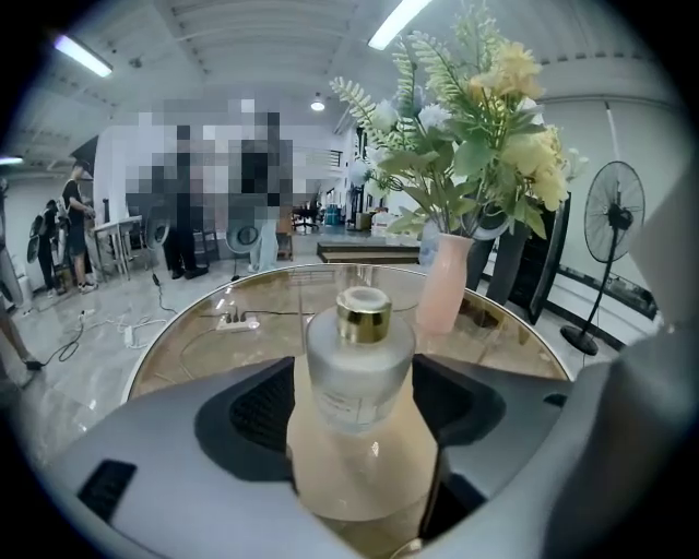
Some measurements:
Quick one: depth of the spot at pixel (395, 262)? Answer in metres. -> 2.303
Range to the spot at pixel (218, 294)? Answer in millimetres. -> 264
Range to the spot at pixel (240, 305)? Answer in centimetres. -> 30.0
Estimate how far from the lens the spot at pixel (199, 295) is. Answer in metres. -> 1.052
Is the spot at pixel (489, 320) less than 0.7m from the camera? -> Yep
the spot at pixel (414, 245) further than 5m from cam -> Nope
